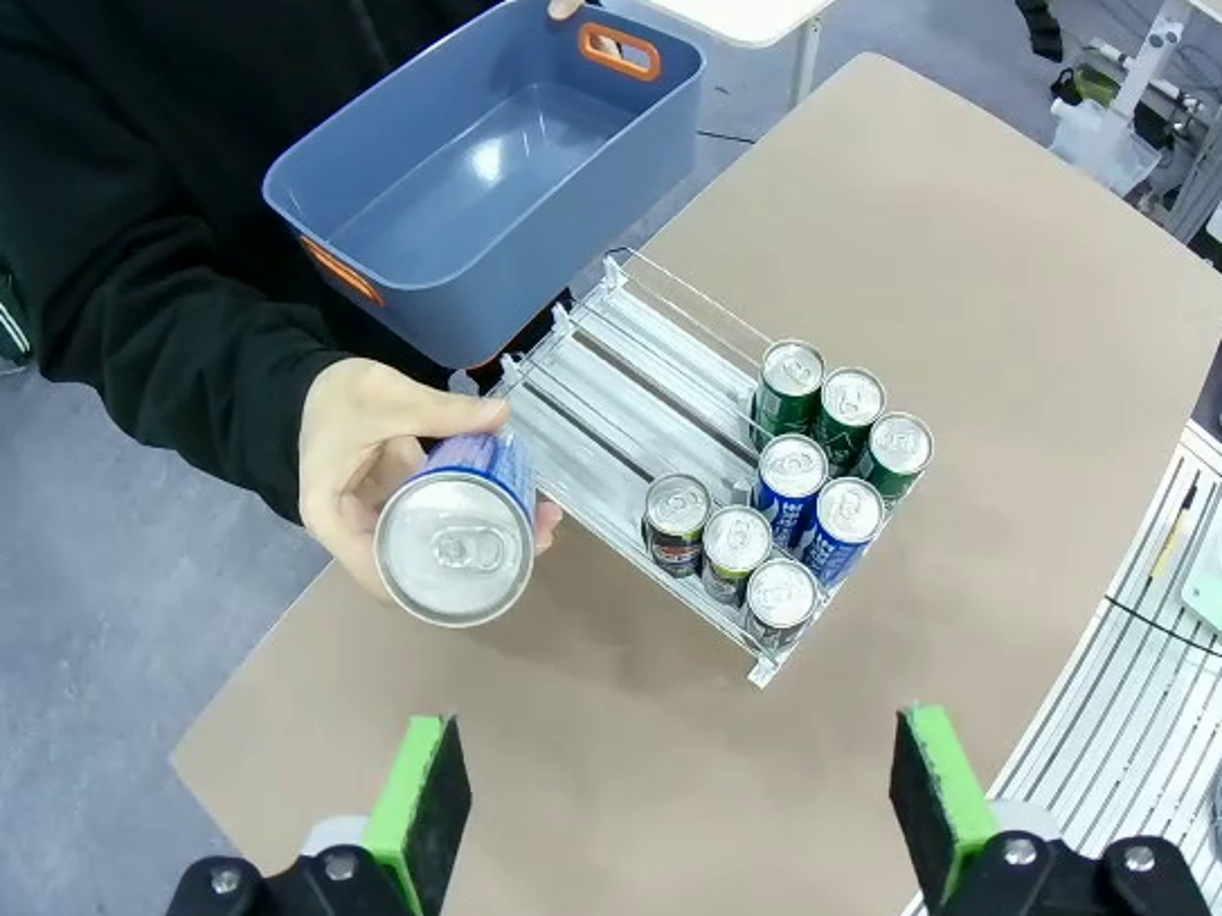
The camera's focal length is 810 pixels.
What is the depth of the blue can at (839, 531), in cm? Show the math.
Actual size ~ 4.3 cm
Edges: (815, 519), (867, 545)
Apparent size = sqrt((867 - 815)**2 + (545 - 519)**2) = 58 px
Distance = focal length * actual size / apparent size = 810 * 4.3 / 58 = 60.1 cm
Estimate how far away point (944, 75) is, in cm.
227.2
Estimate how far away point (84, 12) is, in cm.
37.3
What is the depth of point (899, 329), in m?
0.813
